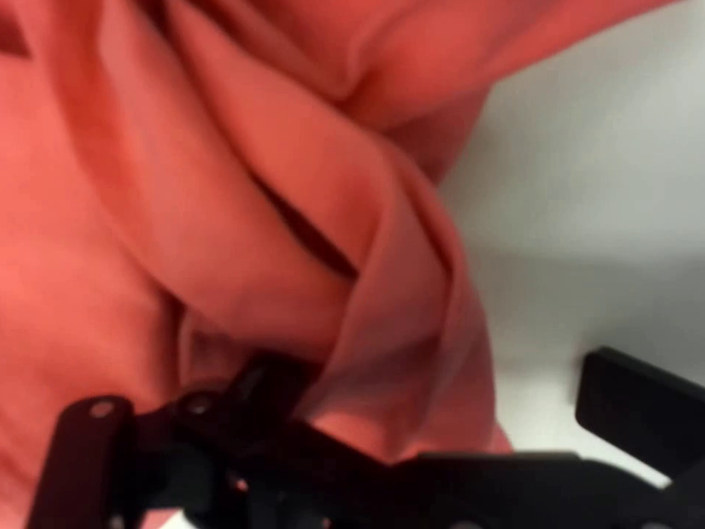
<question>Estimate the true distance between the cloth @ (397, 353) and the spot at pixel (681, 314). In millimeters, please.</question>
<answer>72mm.</answer>
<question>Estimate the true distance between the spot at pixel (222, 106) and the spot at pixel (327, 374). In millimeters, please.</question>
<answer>61mm.</answer>
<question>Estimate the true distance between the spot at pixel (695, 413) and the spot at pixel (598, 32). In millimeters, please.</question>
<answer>75mm.</answer>
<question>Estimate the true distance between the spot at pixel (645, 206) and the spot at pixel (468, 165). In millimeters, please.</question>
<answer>41mm.</answer>
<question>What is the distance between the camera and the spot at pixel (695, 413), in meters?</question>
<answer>0.100m.</answer>
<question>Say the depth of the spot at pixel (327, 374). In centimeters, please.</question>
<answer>11.6cm.</answer>
